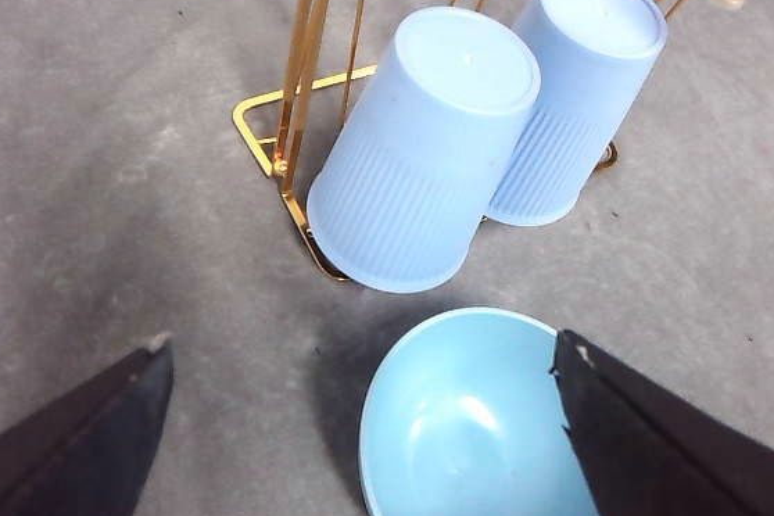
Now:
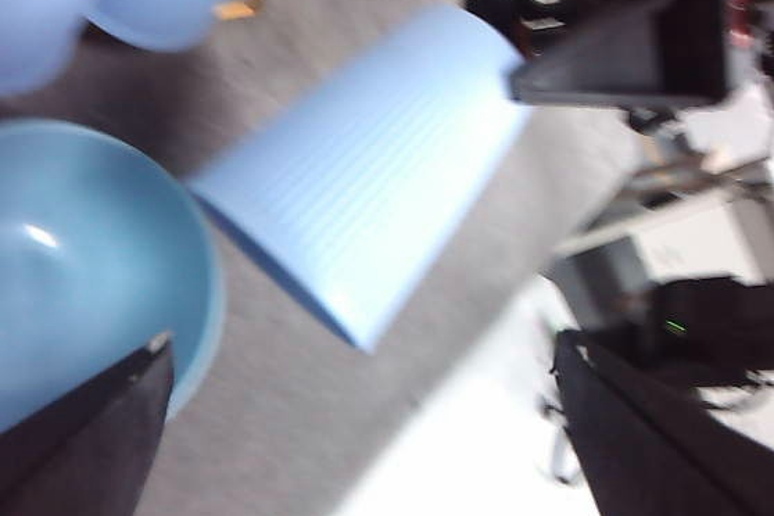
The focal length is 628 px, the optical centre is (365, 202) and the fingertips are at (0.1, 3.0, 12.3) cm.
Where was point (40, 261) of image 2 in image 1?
[474, 431]
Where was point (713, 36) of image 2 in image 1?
out of view
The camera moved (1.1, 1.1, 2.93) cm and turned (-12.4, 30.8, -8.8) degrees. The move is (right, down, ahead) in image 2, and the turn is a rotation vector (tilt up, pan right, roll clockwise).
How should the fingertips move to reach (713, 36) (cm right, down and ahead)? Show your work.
Same point in image 1: out of view, so can't triangulate
Estimated depth ≈ 21.5 cm
Right of the camera = (x - centre x) * depth / focal length = (713 - 365) * 21.5 / 628 = 11.9 cm
Down from the camera = (y - centre y) * depth / focal length = (36 - 202) * 21.5 / 628 = -5.7 cm
From the fingertips = (right, down, depth) - fingertips = (11.9, -5.7, 21.5) - (0.1, 3.0, 12.3) = (11.8, -8.7, 9.2) cm
Between the fingers? no
